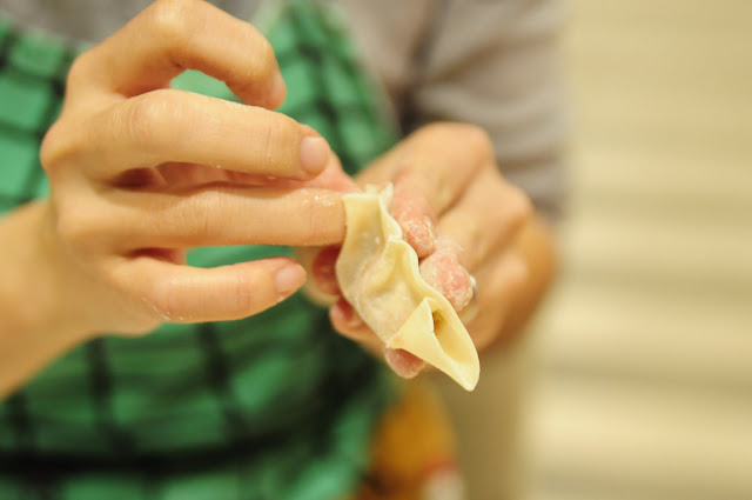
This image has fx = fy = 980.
What is the depth value of the dumpling wrapper (cm)? No need to be exact. Answer: The dumpling wrapper sits about 31 cm away.
